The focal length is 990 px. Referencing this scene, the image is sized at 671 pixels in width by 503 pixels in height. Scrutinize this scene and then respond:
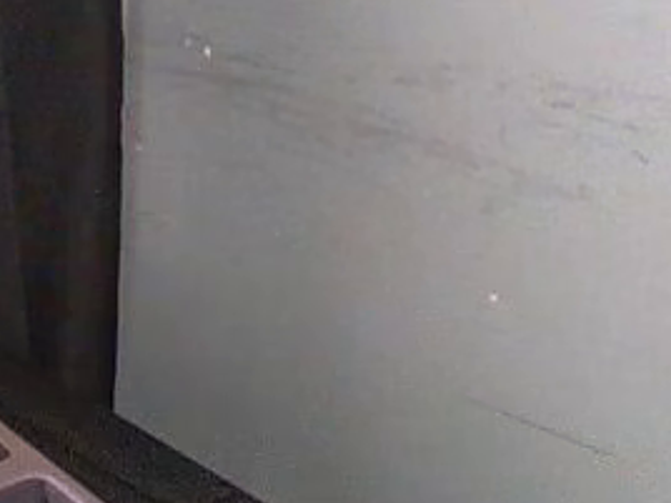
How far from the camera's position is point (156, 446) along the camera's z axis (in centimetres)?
58.8

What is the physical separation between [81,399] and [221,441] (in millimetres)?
400

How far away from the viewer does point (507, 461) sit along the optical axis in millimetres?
817

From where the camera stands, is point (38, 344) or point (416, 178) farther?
point (38, 344)

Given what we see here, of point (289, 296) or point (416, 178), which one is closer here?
point (416, 178)

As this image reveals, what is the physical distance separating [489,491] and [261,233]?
29.9 centimetres

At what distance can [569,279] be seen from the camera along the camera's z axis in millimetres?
750

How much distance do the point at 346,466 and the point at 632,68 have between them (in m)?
0.438

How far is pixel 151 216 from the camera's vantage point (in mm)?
1008

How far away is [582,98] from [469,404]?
265 millimetres

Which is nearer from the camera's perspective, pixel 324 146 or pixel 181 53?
pixel 324 146

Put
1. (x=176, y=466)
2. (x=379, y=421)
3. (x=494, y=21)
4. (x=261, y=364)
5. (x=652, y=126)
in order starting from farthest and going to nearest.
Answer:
(x=261, y=364) → (x=379, y=421) → (x=494, y=21) → (x=652, y=126) → (x=176, y=466)

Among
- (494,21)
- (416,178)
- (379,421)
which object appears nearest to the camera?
(494,21)

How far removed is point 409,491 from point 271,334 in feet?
0.616

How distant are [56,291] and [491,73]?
51.9 cm

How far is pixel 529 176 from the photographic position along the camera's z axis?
751mm

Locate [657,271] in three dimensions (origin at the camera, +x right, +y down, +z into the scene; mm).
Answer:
(219, 13, 711)

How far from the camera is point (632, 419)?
74.7 cm

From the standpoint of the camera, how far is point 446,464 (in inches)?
33.54

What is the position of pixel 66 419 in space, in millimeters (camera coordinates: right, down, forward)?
(-167, 104, 603)

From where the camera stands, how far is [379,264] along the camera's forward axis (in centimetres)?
84.7

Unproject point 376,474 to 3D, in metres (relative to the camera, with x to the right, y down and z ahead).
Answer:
(0.035, 0.197, 0.899)

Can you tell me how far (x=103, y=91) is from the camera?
946 millimetres
